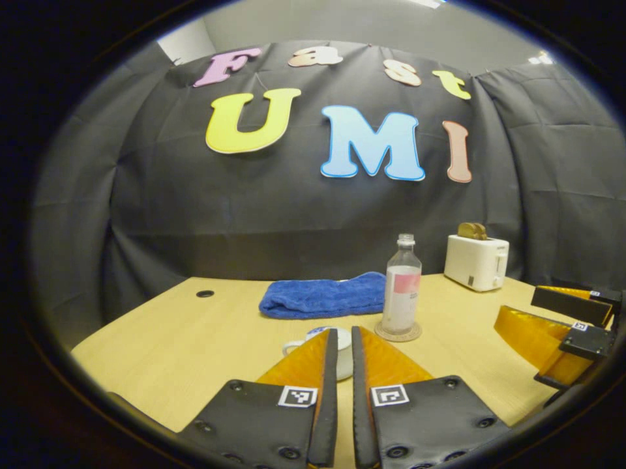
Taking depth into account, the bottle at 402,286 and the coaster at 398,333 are 11.7 cm apart.
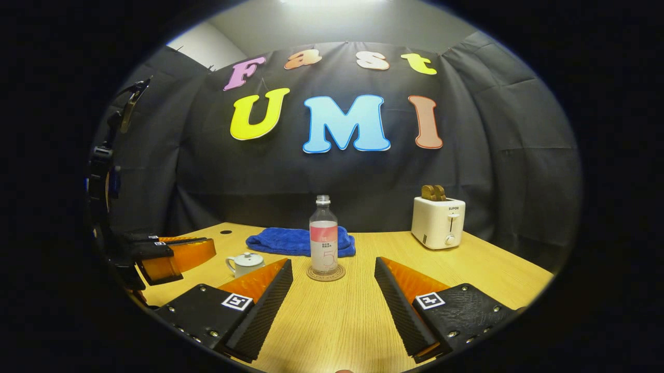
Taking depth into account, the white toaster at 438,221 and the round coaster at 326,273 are 31.1 cm apart.
